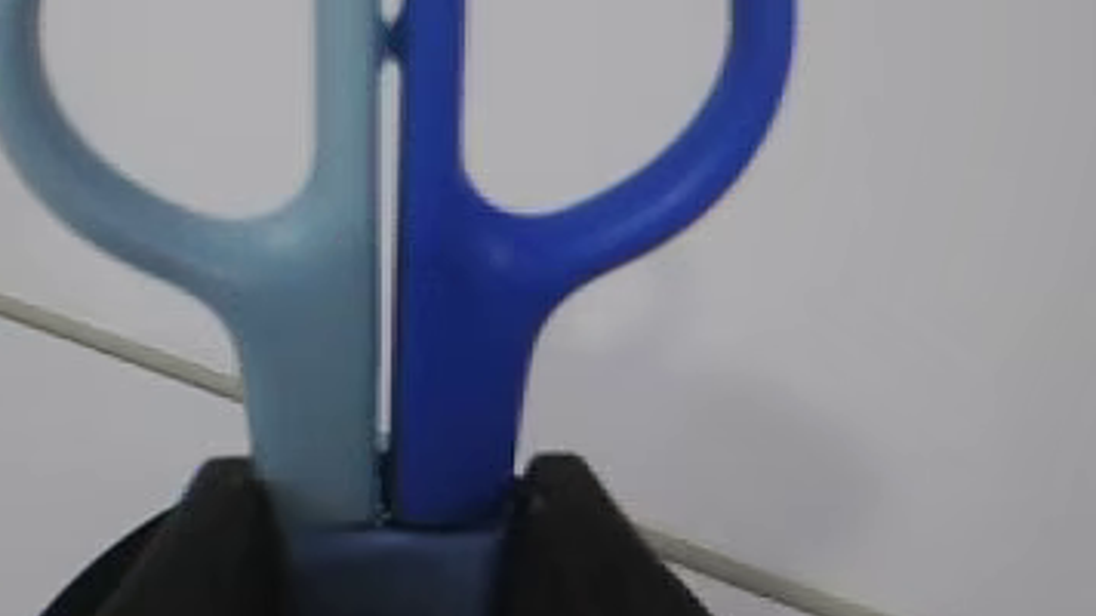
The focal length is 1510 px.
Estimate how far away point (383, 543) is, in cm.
11.1
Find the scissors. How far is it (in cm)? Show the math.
Pixel: (484, 272)
Edges: (4, 149), (755, 149)
Span in pixels = 755 - 4 = 751 px
True span ≈ 5.2 cm
Distance = focal length · true span / span in pixels = 1510 · 5.2 / 751 = 10.5 cm
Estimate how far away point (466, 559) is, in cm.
11.1
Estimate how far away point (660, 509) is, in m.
0.277
